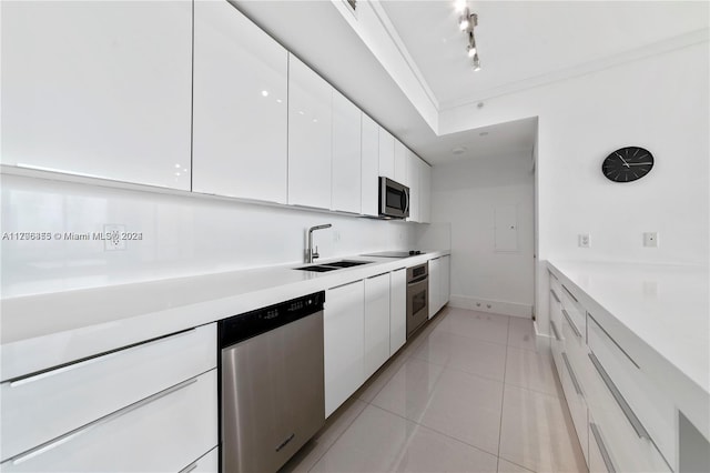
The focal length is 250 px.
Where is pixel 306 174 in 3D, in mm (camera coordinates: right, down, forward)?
(-324, -413, 1702)

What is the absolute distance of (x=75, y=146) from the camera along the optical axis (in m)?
0.82

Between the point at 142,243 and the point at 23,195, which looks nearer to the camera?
the point at 23,195

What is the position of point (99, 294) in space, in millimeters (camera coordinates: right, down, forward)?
(-922, 210, 915)

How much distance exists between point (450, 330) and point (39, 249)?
3.31 meters

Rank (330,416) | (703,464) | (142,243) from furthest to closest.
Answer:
(330,416) > (142,243) > (703,464)

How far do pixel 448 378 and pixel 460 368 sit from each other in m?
0.22

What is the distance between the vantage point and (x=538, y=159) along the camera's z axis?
255 centimetres

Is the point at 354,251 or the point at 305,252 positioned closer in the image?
the point at 305,252

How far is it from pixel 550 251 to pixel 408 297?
1469 millimetres

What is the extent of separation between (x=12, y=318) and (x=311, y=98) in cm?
167

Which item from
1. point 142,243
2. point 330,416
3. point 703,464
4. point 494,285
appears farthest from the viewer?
point 494,285

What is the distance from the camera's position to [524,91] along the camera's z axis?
2586mm

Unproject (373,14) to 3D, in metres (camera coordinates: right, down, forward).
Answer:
(0.12, -1.44, 1.65)

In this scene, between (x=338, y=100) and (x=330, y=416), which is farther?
(x=338, y=100)

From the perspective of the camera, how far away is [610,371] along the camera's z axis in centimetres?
86

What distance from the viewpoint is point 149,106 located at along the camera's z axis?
38.2 inches

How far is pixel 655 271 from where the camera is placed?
5.32ft

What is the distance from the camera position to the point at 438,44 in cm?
204

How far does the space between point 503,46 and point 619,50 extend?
3.39 ft

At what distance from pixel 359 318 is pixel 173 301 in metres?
1.14

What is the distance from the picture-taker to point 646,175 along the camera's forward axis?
2154mm

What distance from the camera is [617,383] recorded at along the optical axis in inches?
31.8
